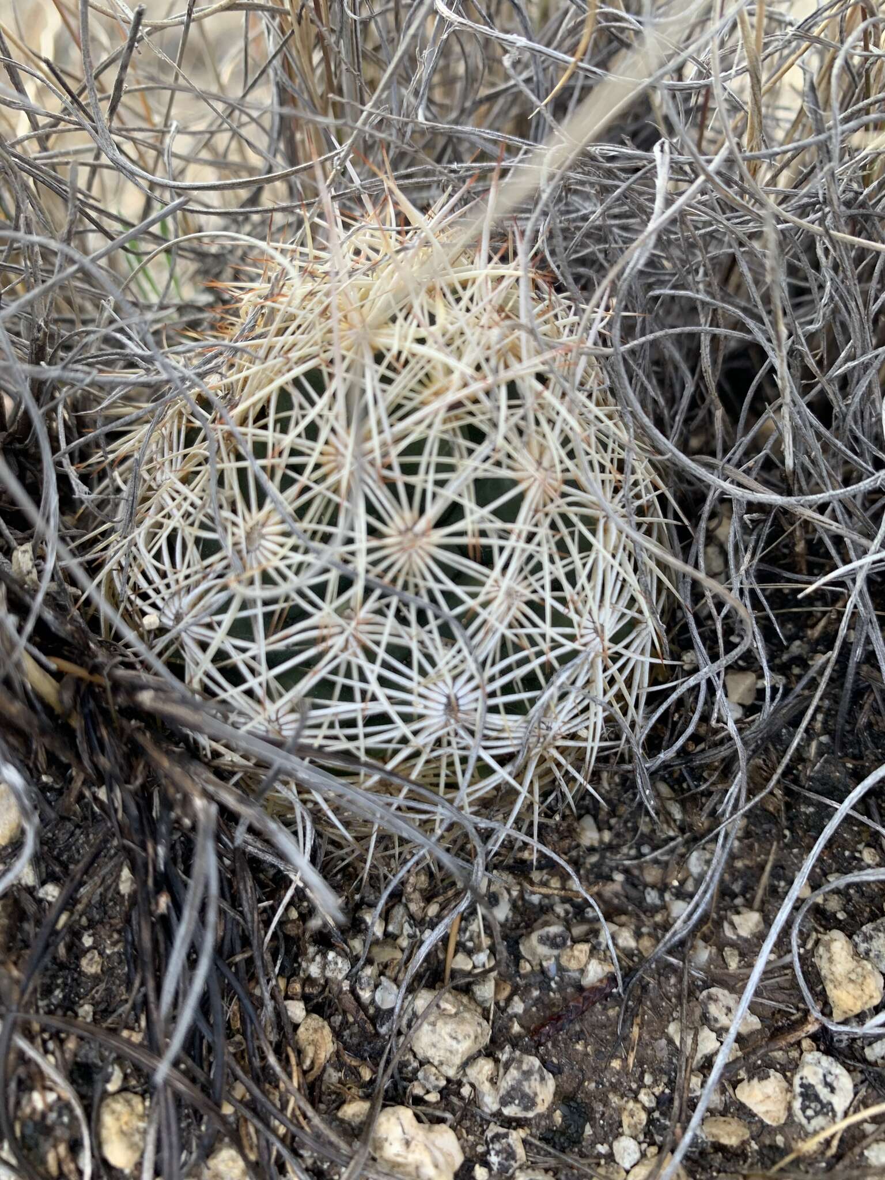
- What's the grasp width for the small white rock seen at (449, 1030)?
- 0.4 in.
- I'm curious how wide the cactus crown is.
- 2.7 in.
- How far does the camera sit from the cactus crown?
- 6.4 in.
